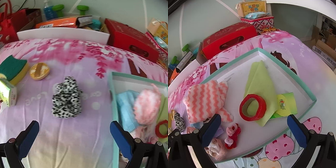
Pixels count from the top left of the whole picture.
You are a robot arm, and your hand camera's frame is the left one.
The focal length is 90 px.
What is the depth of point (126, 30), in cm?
33.0
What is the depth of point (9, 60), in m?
0.20
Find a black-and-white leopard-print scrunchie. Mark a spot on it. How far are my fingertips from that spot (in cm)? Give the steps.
Where the fingertips would meet: at (73, 120), depth ~ 13.1 cm
Black-and-white leopard-print scrunchie: at (67, 99), depth ~ 17.0 cm
Ahead = object depth - fingertip depth = 17.0 - 13.1 = 3.9 cm
Right of the fingertips ~ -1.2 cm
Down from the fingertips ~ -3.0 cm
Total distance = sqrt(ahead**2 + right**2 + down**2) = sqrt(3.9**2 + (-1.2)**2 + (-3.0)**2) = 5.1 cm
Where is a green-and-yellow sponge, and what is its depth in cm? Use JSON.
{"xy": [12, 69], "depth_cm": 18.6}
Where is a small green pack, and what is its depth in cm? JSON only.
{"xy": [6, 94], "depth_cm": 15.0}
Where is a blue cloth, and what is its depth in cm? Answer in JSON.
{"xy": [125, 104], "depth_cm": 15.4}
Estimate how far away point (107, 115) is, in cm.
18.3
